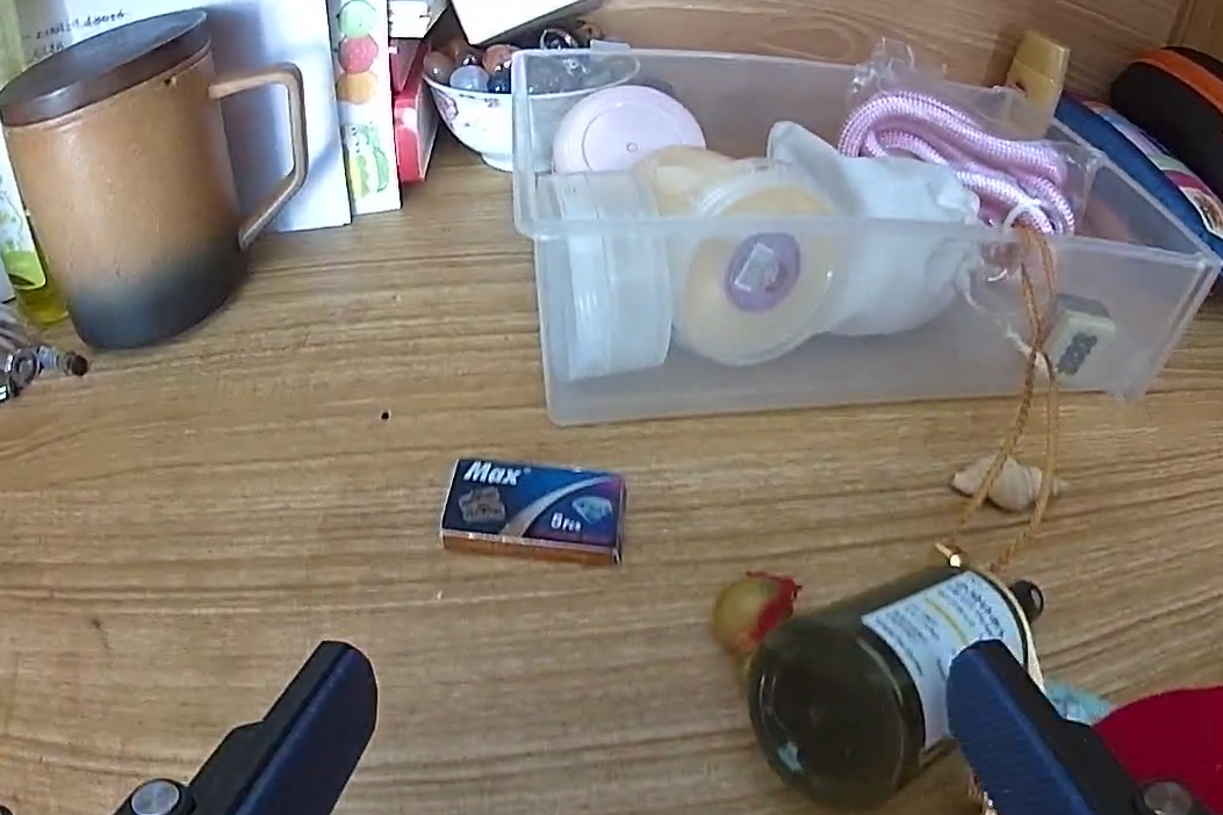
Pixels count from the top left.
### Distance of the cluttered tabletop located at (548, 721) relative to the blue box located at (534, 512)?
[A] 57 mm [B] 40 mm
A

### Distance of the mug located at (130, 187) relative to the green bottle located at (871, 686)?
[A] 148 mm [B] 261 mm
B

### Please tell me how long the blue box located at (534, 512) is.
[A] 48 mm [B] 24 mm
A

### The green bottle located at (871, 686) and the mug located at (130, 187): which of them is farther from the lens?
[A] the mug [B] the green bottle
A

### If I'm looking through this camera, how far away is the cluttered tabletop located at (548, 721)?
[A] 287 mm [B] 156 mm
B

